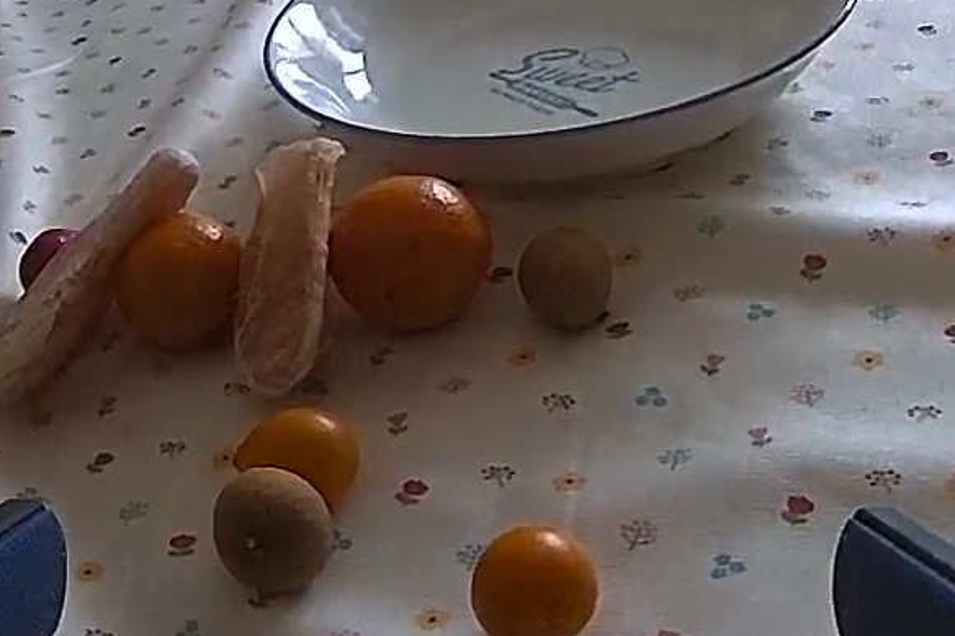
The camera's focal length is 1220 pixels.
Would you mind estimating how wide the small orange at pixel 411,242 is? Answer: In reality, the small orange at pixel 411,242 is 41 mm wide.
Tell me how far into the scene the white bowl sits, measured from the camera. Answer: Along the camera's viewing axis, the white bowl is 461 mm out.
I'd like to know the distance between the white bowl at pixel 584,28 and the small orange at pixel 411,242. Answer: The real-world distance between the white bowl at pixel 584,28 and the small orange at pixel 411,242 is approximately 178 mm.
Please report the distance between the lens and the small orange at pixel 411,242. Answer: Along the camera's viewing axis, the small orange at pixel 411,242 is 314 mm out.
